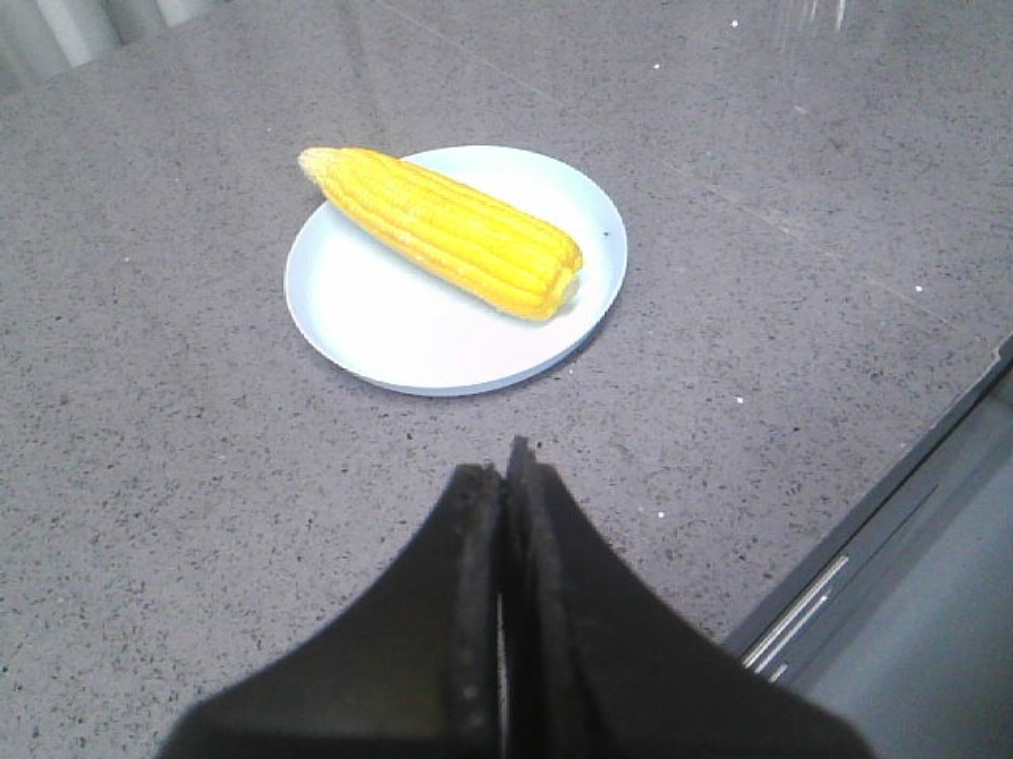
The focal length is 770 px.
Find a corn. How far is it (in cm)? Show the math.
Position in the image: (469, 237)
Edge pixels: (417, 263), (456, 182)
Span in pixels = √((456 − 417)² + (263 − 182)²) = 90 px
Actual span ≈ 4.7 cm
Depth = focal length × actual span / span in pixels = 770 × 4.7 / 90 = 40.2 cm
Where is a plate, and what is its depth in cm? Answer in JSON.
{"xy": [409, 332], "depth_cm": 40.0}
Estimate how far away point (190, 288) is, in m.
0.441
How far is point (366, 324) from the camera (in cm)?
40.5
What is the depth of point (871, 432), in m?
0.345
